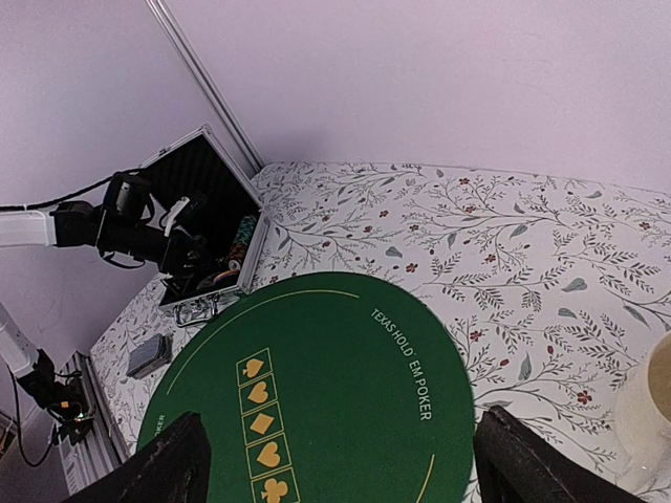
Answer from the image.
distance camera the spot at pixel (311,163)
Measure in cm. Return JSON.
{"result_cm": 85.6}
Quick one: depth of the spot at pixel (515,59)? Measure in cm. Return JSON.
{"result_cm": 38.5}
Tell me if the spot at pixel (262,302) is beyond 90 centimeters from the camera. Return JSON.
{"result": false}
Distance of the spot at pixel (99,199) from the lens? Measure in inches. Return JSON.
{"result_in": 28.6}
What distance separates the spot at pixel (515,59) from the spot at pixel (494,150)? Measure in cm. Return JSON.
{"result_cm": 16.3}
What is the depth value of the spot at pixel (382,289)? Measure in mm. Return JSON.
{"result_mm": 469}
